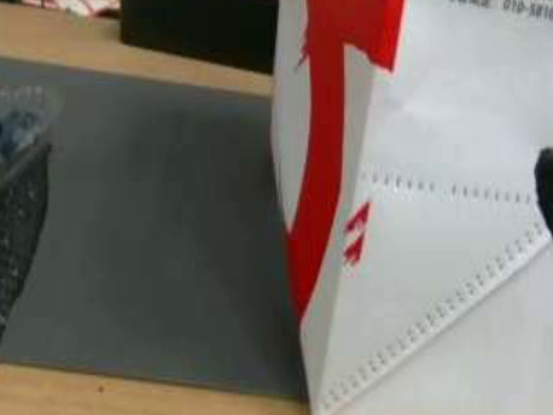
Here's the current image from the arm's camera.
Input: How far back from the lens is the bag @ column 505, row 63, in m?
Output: About 0.223 metres.
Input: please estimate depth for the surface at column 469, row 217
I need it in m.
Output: About 0.239 metres.
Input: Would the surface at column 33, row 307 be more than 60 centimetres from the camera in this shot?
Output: No.
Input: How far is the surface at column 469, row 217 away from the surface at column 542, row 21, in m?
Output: About 0.063 metres.
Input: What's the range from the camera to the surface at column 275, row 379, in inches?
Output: About 11.6 inches.
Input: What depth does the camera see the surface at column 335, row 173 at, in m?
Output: About 0.256 metres.
